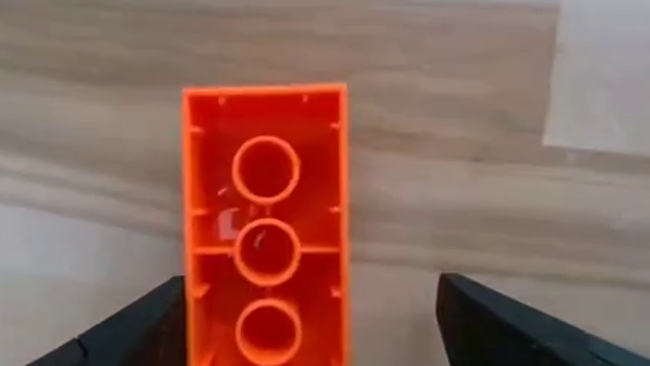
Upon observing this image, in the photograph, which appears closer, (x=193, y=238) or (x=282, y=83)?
(x=193, y=238)

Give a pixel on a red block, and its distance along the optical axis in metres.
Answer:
(267, 285), 0.094 metres

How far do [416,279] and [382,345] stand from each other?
0.72 inches

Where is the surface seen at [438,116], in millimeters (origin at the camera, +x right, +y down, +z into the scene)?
(27, -16, 123)

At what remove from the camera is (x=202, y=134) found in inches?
3.87

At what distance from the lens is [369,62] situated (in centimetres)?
12.3

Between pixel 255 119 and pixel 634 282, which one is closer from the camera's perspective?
pixel 255 119

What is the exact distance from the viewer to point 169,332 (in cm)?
8.4

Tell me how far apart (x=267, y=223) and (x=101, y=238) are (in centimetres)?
5.0

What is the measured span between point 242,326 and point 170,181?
0.043 meters

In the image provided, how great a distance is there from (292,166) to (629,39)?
0.090 metres

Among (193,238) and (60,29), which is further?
(60,29)

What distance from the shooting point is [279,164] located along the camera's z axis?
101 millimetres

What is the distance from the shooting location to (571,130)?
125 millimetres

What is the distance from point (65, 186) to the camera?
4.60 inches

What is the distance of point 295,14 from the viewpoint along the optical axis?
0.399 ft

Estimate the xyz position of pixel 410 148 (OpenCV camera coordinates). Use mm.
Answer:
(20, -8, 123)

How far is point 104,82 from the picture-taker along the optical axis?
118 millimetres
